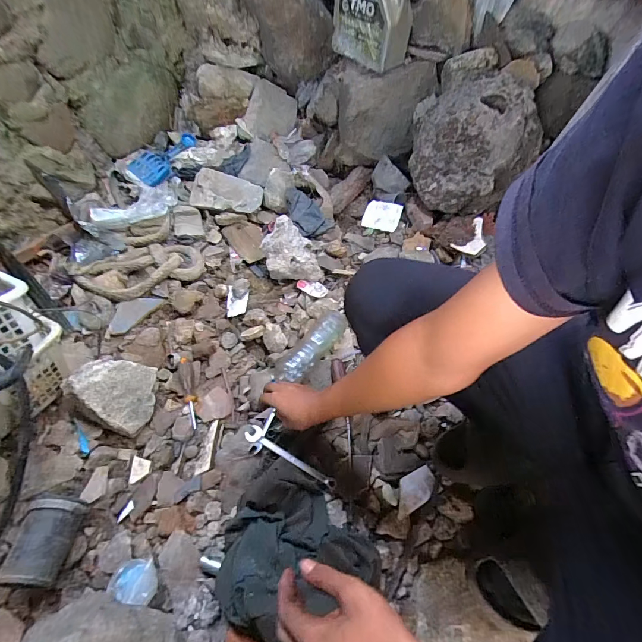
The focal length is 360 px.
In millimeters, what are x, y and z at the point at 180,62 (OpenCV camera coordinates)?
(-409, -752, 1042)

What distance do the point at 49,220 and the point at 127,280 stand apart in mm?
253

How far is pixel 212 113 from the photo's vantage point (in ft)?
3.54

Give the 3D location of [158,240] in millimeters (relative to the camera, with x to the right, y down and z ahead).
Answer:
(-418, -207, 919)

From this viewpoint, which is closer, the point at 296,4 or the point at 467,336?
the point at 467,336

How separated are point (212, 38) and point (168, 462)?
115.4 cm

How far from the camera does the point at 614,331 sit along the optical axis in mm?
217

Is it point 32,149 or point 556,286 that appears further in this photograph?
point 32,149

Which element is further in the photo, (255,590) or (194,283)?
(194,283)

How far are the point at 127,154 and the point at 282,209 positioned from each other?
0.46m

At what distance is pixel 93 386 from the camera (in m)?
0.65

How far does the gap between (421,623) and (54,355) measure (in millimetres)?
749

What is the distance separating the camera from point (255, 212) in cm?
101.7

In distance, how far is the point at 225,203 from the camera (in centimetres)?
99.4

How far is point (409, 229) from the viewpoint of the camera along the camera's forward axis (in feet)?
3.23

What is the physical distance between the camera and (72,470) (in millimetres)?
649

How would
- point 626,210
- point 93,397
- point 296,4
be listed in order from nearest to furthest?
1. point 626,210
2. point 93,397
3. point 296,4

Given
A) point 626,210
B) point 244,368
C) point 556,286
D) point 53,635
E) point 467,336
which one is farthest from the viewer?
point 244,368

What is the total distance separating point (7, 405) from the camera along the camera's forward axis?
586mm

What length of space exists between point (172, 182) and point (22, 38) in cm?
39.1

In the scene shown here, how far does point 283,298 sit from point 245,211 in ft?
0.99

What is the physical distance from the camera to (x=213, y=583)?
575 mm

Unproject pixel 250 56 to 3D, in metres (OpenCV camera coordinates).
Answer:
(-0.215, -0.807, 1.093)
